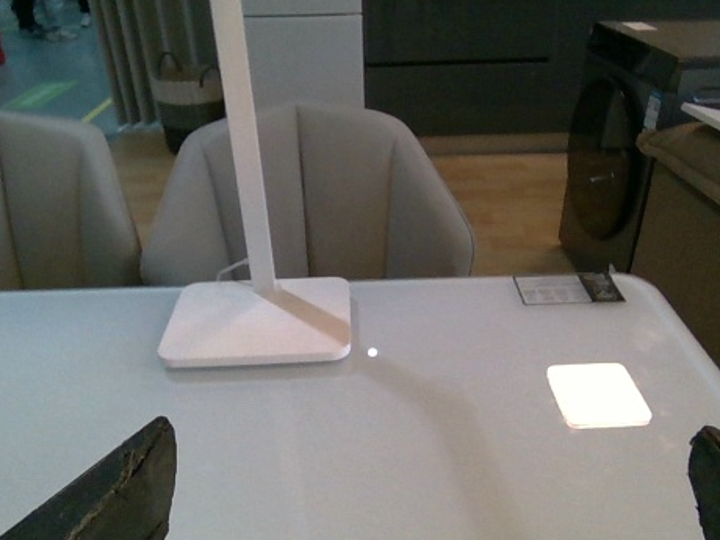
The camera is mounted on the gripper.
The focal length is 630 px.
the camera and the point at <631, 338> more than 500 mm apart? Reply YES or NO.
YES.
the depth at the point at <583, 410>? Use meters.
0.644 m.
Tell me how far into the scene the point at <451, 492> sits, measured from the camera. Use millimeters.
556 mm.
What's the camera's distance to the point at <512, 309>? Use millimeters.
817 mm.
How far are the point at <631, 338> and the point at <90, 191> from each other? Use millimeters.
817 mm.
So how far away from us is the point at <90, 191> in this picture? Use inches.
38.9 in.
